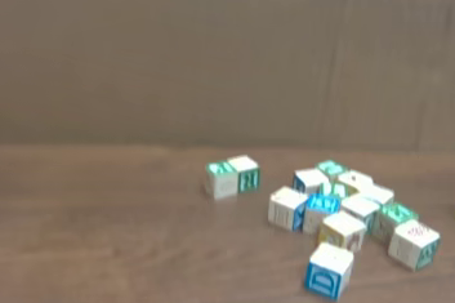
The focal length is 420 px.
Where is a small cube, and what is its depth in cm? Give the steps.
Position in the image: (331, 258)
Opposite edges: (321, 294), (337, 248)
Size in the image = sqrt((337 - 321)**2 + (294 - 248)**2) = 49 px
True size ~ 4.1 cm
Depth = focal length * true size / size in the image = 420 * 4.1 / 49 = 35.1 cm
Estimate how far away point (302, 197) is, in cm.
43.5
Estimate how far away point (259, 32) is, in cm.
55.6
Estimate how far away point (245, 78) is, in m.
0.586
